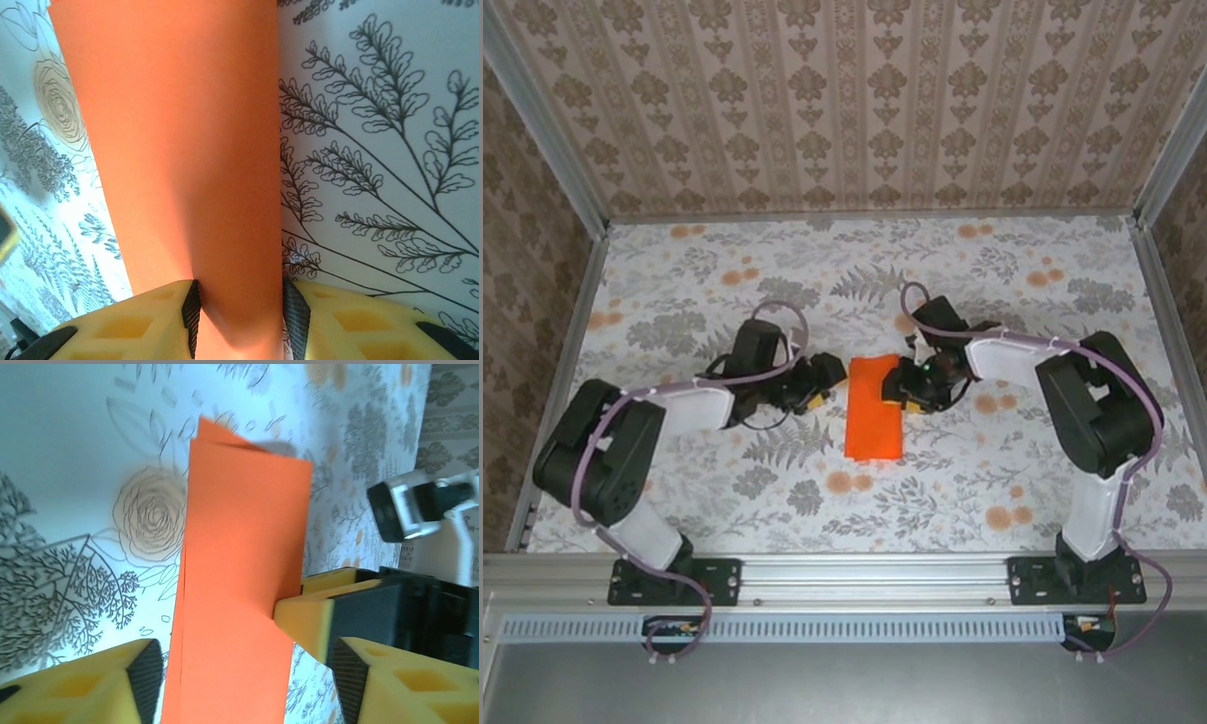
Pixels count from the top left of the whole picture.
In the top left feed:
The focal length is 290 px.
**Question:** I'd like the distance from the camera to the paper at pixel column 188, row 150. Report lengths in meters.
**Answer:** 0.085 m.

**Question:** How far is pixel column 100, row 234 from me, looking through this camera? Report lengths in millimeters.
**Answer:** Around 151 mm.

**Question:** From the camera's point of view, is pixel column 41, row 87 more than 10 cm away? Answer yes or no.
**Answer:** Yes

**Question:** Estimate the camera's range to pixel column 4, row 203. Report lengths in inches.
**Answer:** Estimated at 9.0 in.

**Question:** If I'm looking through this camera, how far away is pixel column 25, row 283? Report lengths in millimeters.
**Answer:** The camera is 306 mm from pixel column 25, row 283.

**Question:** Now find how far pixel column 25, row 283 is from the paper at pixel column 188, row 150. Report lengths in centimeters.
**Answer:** Around 32.8 cm, point to point.

